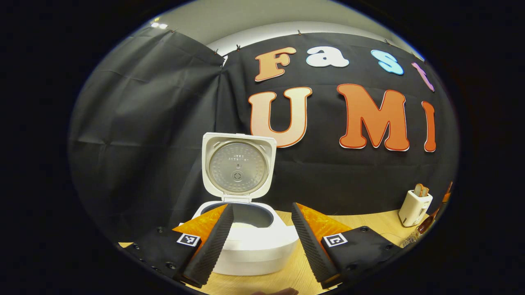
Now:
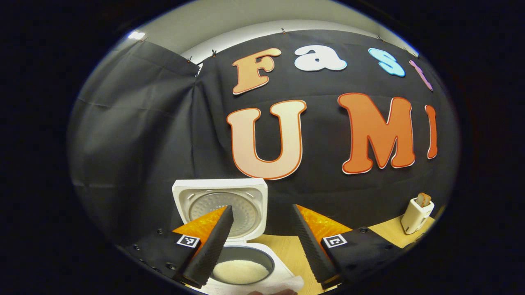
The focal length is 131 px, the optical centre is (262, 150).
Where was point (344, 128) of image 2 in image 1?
[341, 109]
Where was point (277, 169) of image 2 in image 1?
[285, 138]
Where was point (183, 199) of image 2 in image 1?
[209, 147]
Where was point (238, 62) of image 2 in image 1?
[259, 57]
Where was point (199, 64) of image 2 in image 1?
[224, 56]
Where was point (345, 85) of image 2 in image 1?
[346, 78]
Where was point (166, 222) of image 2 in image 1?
[179, 185]
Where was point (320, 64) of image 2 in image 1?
[327, 61]
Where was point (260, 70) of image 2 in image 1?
[278, 64]
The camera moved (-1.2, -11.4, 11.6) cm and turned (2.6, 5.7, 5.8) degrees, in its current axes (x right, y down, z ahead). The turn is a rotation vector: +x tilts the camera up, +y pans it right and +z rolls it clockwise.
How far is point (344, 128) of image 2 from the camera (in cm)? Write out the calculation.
In image 1: (341, 109)
Lens distortion: too large to triangulate
Estimated depth: about 37.4 cm
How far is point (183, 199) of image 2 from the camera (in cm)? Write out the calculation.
In image 1: (209, 147)
Lens distortion: too large to triangulate
Estimated depth: about 27.0 cm
